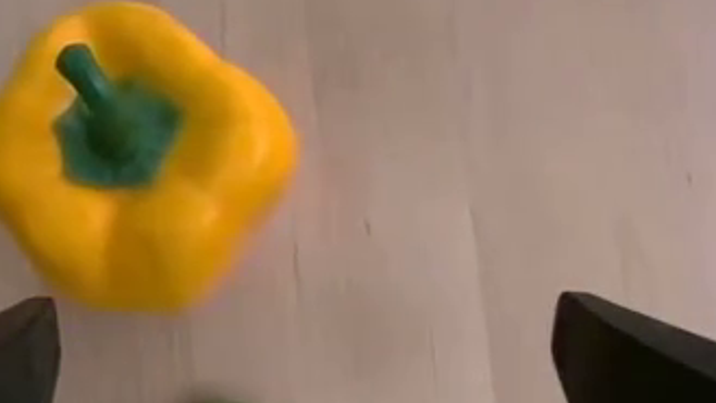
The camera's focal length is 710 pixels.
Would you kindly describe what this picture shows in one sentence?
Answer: A yellow bell pepper with a green stem, possibly a toy, sits on a pale wooden surface, with dark gripper tips at the lower edges.
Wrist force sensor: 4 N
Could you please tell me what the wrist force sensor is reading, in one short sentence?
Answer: The wrist force sensor is reading 4 N.
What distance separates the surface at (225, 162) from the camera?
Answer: 0.151 metres.
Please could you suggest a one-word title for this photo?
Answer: Pepper
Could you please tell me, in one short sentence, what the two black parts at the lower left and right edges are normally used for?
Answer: They are normally used for gripping and picking up objects.
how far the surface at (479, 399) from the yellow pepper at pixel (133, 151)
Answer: 0.143 metres.
